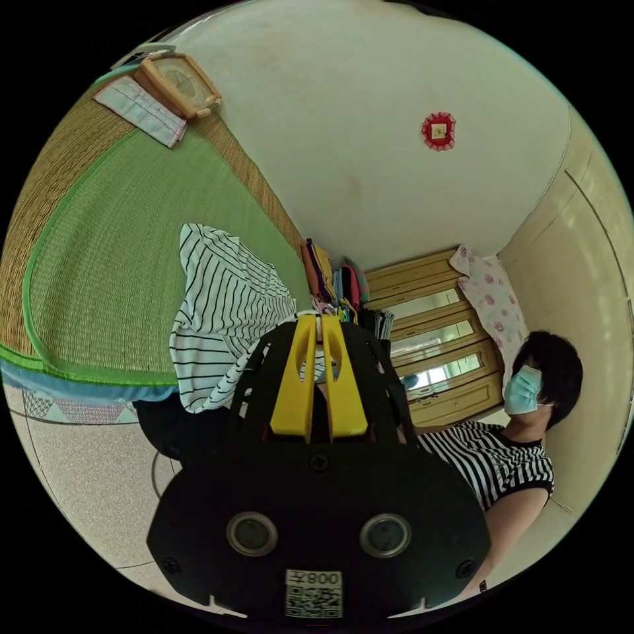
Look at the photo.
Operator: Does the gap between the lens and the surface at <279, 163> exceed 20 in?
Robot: yes
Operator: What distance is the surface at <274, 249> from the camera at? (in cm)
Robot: 117.0 cm
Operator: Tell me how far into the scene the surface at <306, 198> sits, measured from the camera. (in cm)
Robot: 155.1 cm
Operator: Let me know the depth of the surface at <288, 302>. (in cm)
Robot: 116.5 cm
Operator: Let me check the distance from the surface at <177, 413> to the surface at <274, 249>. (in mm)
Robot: 1084 mm
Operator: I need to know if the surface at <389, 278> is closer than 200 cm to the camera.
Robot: no
